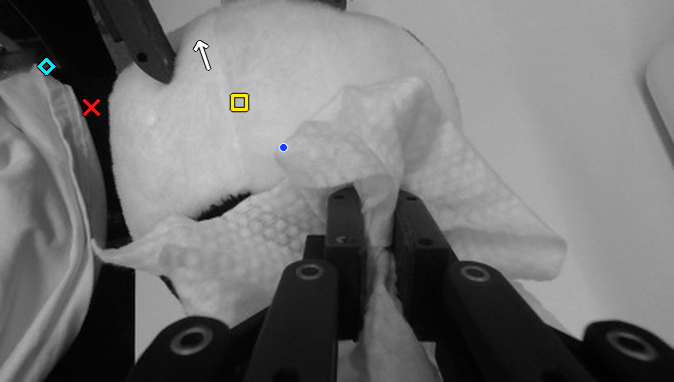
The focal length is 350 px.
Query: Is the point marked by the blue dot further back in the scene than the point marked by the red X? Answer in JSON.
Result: {"value": false}
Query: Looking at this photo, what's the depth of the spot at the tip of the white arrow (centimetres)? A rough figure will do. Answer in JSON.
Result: {"value_cm": 14}
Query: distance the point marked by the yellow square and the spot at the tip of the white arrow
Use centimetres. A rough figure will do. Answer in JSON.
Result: {"value_cm": 3}
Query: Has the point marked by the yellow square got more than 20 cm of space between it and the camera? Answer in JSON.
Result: {"value": false}
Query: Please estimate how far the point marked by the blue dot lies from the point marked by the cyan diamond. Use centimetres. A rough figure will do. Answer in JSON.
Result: {"value_cm": 145}
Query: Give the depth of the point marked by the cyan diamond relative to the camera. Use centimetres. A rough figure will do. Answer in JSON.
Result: {"value_cm": 114}
